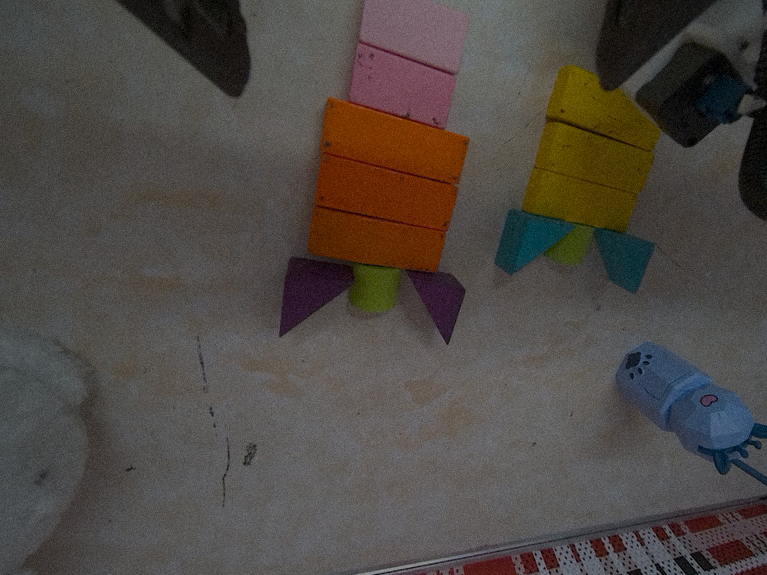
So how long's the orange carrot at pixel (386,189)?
approximately 88 millimeters

